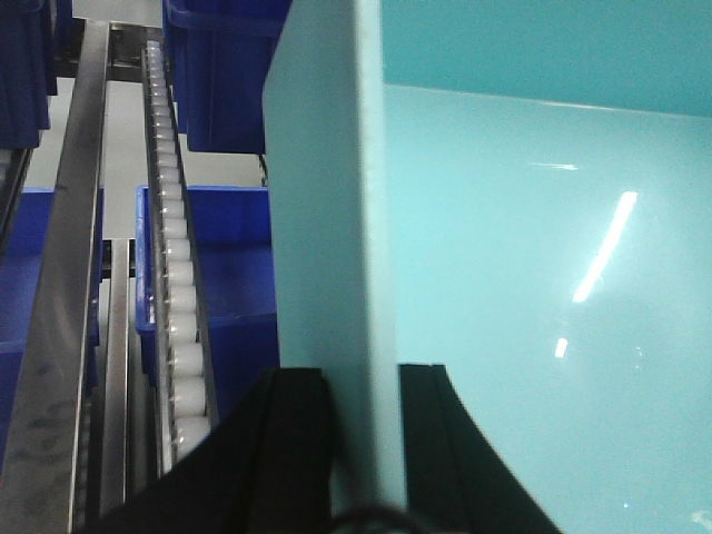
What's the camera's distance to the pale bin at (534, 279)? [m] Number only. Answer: 0.22
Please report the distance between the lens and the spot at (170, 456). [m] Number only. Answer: 0.36
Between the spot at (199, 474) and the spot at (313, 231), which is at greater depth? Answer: spot at (313, 231)
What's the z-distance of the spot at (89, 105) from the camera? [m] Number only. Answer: 0.62
